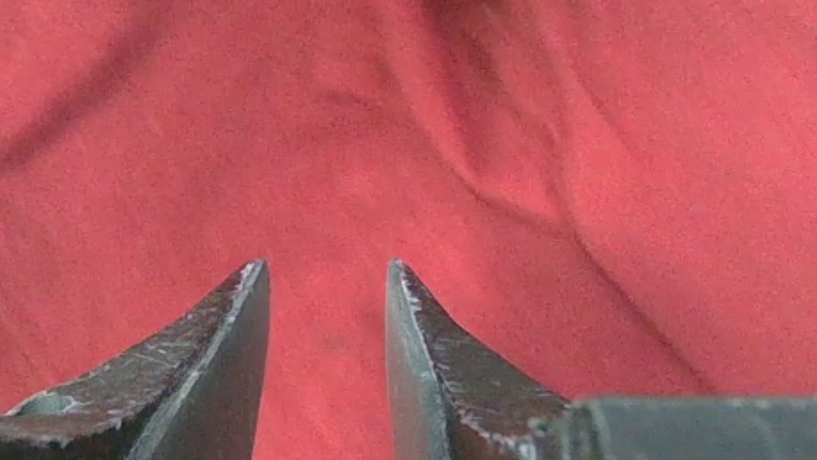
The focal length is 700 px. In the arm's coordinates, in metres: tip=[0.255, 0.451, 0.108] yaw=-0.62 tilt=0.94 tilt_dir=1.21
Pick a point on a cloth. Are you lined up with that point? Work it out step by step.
Cloth: at (546, 36)
Spot straight below the gripper: (427, 252)
Error right in the image ≈ 0.039 m
Error up in the image ≈ 0.069 m
Image right, in the arm's axes = (cos(yaw), sin(yaw)) = (cos(-0.62), sin(-0.62)) = (0.814, -0.581)
Image up, in the arm's axes = (-sin(yaw), cos(yaw)) = (0.581, 0.814)
Move = error right · image right + error up · image up = 0.039 · (0.814, -0.581) + 0.069 · (0.581, 0.814) = (0.072, 0.034) m
Target = tip + move = (0.255, 0.451) + (0.072, 0.034) = (0.327, 0.485) m
Length of the move = √(0.072² + 0.034²) = 0.080 m
Lined up (within 0.02 m)? 0.080 ≥ 0.02, so no
